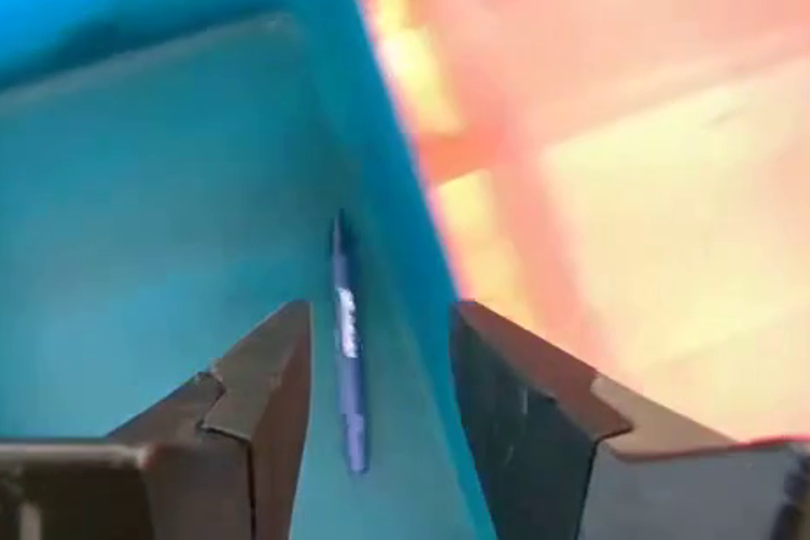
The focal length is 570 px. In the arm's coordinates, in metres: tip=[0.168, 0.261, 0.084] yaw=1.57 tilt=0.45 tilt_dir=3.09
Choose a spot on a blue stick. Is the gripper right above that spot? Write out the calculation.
Blue stick: pixel (348, 339)
Going straight down, the gripper lands at: (362, 310)
Offset right in the picture ~ -0.005 m
Offset up in the picture ~ -0.010 m
Picture right, in the arm's axes = (cos(yaw), sin(yaw)) = (cos(1.57), sin(1.57)) = (0.001, 1.000)
Picture up, in the arm's axes = (-sin(yaw), cos(yaw)) = (-1.000, 0.001)
Move = offset right * picture right + offset up * picture up = -0.005 * (0.001, 1.000) + (-0.010) * (-1.000, 0.001) = (0.010, -0.005) m
Target = tip + move = (0.168, 0.261) + (0.010, -0.005) = (0.178, 0.256) m
Length of the move = sqrt(0.010**2 + (-0.005)**2) = 0.011 m
Lined up (within 0.02 m)? 0.011 < 0.02, so yes
